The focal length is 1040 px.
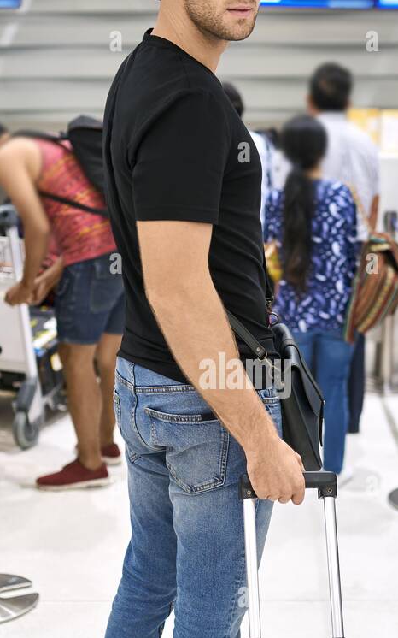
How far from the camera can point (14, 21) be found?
8.42m

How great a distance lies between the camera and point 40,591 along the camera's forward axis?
130 inches

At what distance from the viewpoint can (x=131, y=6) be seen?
836cm

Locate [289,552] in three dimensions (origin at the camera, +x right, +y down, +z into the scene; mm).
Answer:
(320, 823, 3594)

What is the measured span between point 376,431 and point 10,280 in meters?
1.87

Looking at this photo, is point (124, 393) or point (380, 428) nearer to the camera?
point (124, 393)

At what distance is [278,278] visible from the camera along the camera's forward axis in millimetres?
3861

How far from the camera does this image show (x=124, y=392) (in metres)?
1.90

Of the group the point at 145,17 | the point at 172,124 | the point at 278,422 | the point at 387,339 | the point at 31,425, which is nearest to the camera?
the point at 172,124

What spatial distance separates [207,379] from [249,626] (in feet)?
1.36

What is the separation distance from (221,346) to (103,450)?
2.99 metres

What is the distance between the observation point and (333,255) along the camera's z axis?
3.73 m

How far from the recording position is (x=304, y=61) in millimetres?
8327

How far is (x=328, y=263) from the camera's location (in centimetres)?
374

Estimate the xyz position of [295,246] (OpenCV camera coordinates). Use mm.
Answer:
(344, -254, 3698)

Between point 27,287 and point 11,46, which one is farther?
point 11,46

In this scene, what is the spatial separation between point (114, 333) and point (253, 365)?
2520 mm

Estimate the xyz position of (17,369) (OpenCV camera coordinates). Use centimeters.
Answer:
(-83, 23, 477)

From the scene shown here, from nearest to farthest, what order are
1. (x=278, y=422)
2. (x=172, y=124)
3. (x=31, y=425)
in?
1. (x=172, y=124)
2. (x=278, y=422)
3. (x=31, y=425)

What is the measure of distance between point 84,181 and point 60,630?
171 cm

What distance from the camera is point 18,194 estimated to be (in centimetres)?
389

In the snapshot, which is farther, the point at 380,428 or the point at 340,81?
the point at 380,428

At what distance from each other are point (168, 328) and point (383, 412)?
152 inches
